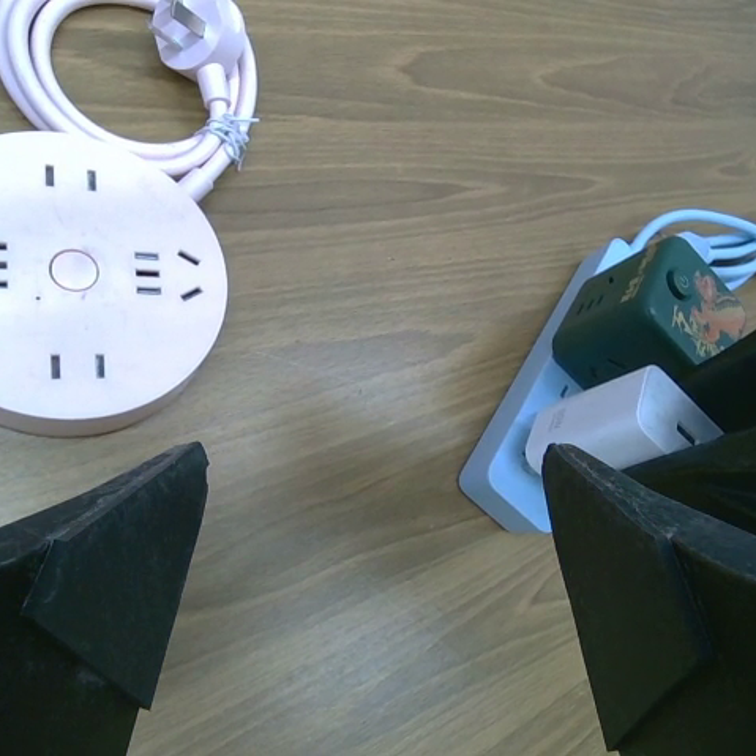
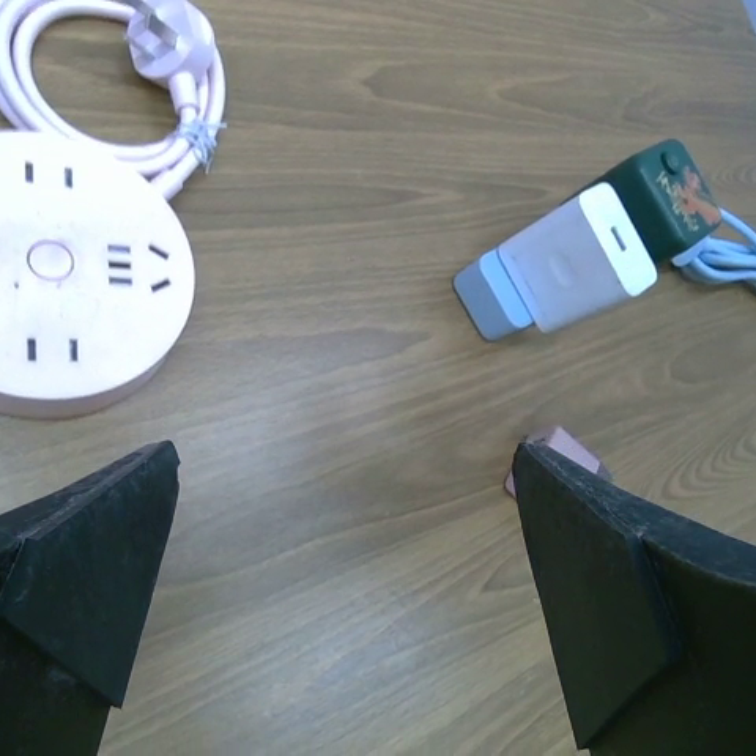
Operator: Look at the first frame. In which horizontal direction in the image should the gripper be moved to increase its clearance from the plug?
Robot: right
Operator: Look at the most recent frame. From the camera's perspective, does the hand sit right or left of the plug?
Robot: right
